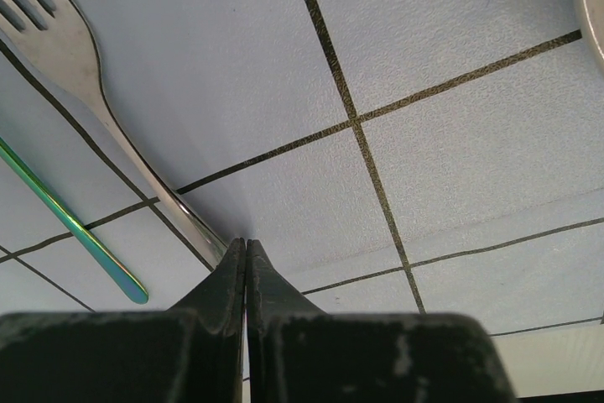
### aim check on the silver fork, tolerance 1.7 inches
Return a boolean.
False

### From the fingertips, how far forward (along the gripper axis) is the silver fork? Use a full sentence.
In the gripper's forward direction, the gap from the tips to the silver fork measures 0.6 inches.

